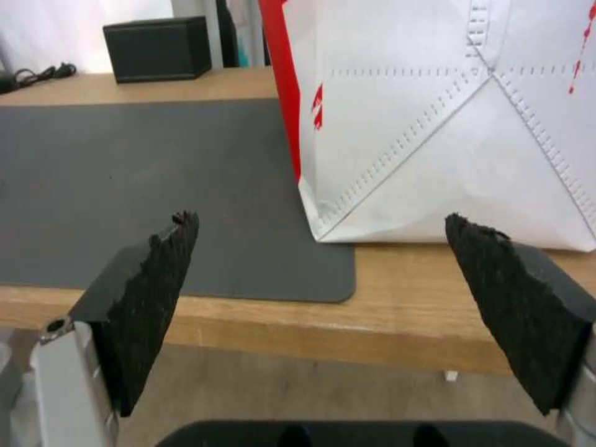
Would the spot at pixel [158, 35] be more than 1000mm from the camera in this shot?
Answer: no
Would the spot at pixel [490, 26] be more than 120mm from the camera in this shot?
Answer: yes
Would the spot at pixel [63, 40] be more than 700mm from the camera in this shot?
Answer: yes
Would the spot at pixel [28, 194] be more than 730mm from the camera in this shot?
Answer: no
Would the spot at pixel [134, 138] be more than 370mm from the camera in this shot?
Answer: yes
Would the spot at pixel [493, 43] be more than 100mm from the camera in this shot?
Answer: yes
